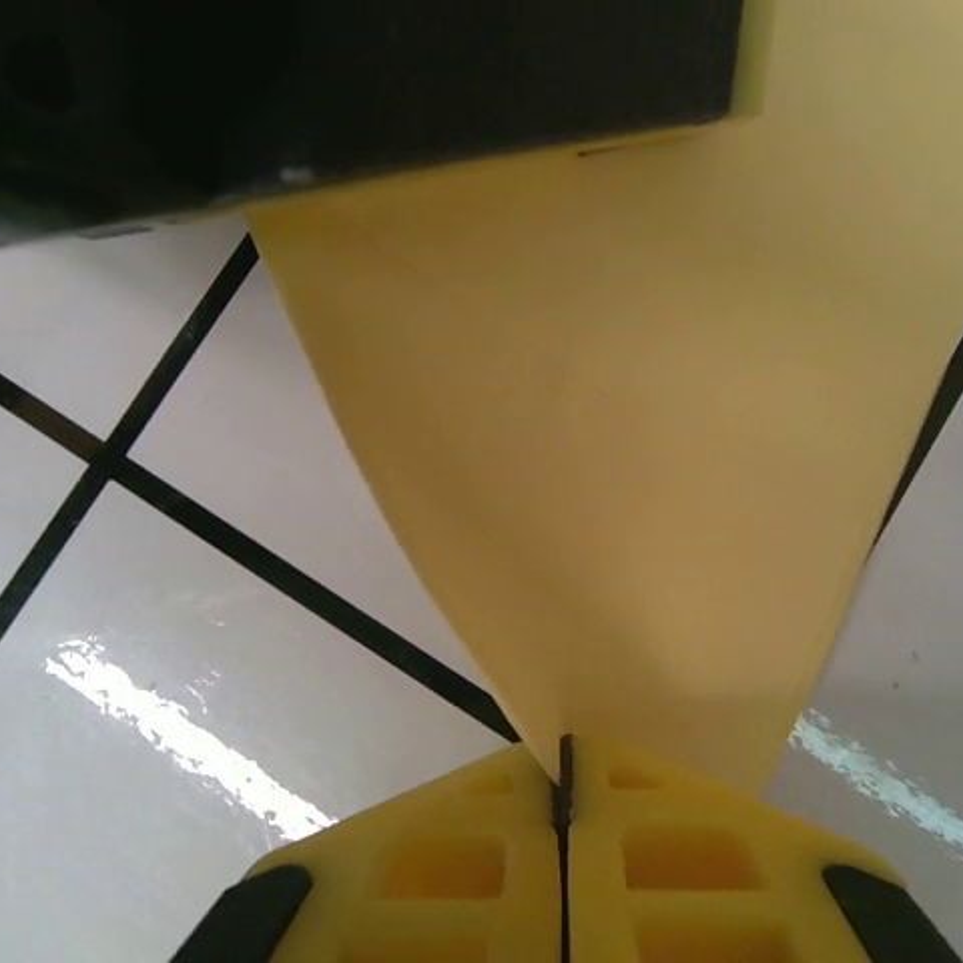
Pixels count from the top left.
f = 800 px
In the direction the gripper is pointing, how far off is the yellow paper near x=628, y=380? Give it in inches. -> 1.6in or so.
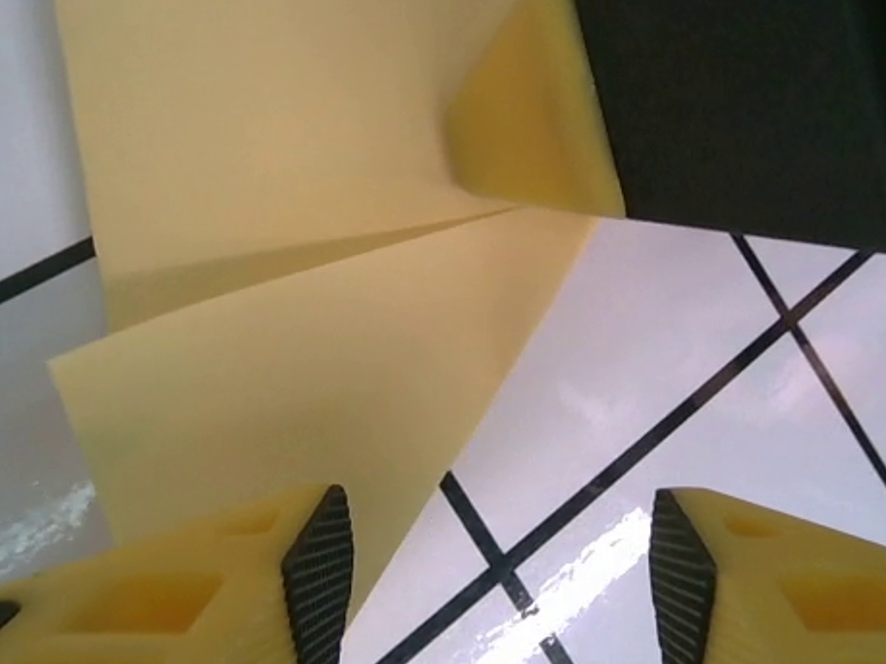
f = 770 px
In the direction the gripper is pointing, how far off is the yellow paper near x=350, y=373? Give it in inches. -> 2.2in or so.
